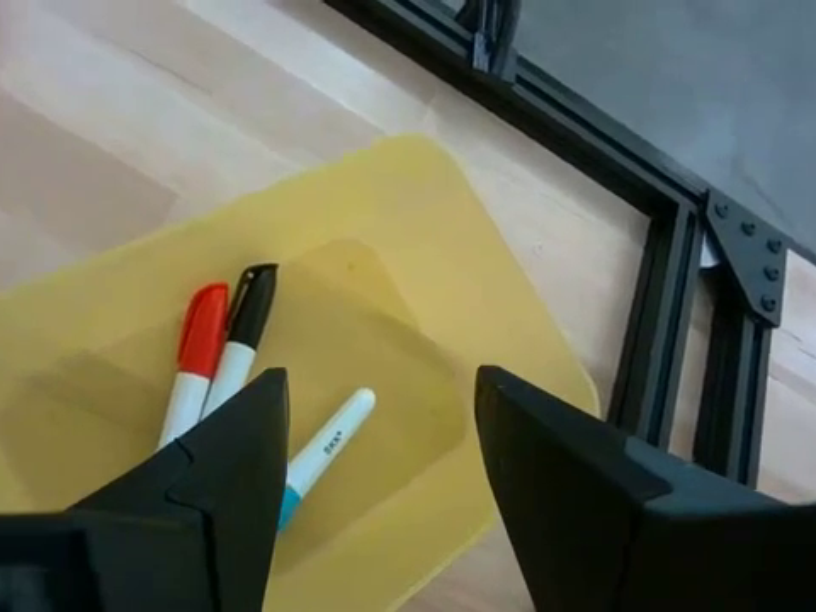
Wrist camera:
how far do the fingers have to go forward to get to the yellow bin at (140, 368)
9.4 centimeters

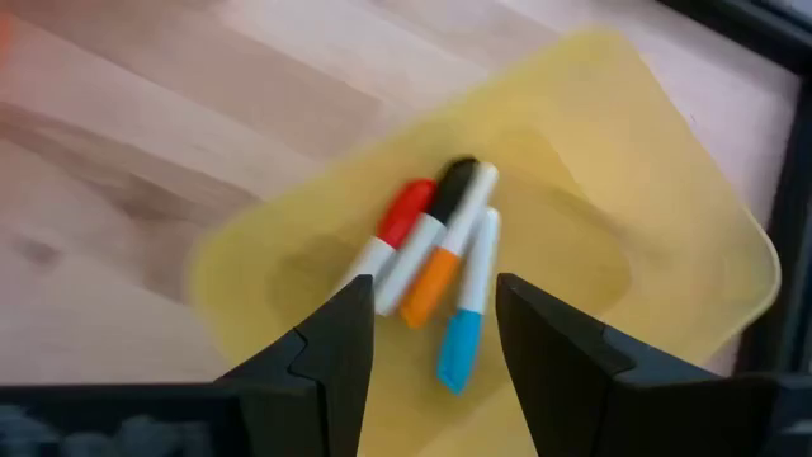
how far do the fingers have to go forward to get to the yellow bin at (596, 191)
12.2 centimeters

